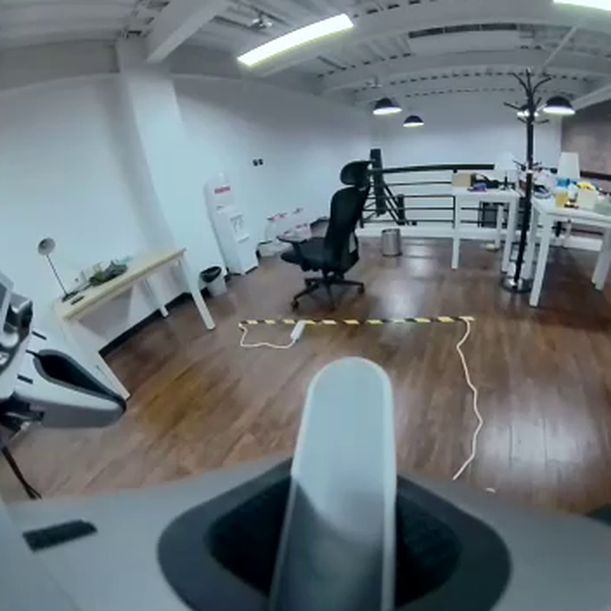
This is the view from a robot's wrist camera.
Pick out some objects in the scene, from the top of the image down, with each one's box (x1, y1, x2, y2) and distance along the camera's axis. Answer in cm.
1. black coat rack: [502, 71, 552, 293]; 195.2 cm
2. black office chair: [280, 161, 370, 310]; 185.3 cm
3. white desk: [452, 187, 519, 272]; 189.2 cm
4. black trash bin: [201, 267, 227, 296]; 258.8 cm

